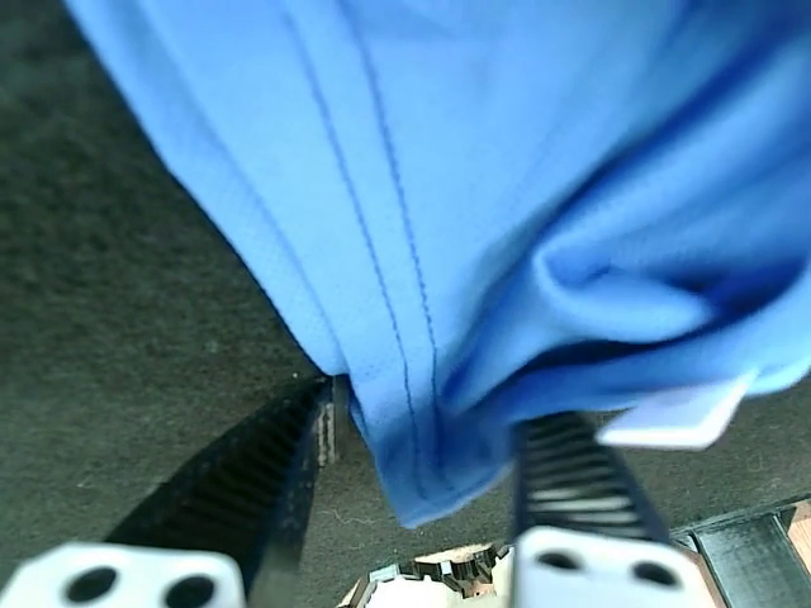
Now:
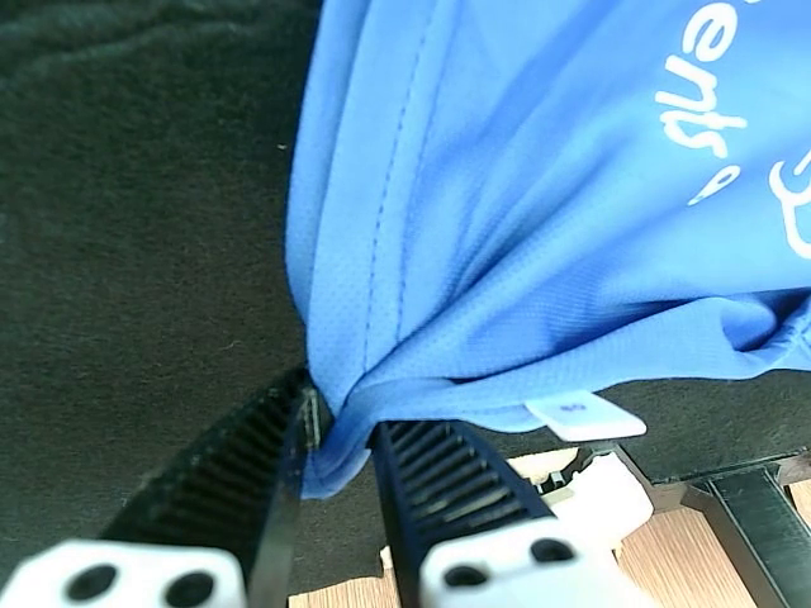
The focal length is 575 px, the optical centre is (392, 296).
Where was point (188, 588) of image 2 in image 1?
on the gripper
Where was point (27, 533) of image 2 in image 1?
out of view
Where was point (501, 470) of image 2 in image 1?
on the gripper
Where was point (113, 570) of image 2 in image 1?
on the gripper
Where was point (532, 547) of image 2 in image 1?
on the gripper
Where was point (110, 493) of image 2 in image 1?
out of view
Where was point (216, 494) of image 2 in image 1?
on the gripper
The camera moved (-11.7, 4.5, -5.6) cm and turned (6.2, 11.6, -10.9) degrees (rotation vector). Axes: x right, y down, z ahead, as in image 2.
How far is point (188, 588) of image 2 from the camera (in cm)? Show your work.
Match in image 1: it moves with the camera, so can't triangulate
Estimated depth ≈ 7.2 cm
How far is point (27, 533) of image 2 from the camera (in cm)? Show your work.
Match in image 1: out of view, so can't triangulate
Estimated depth ≈ 22.5 cm
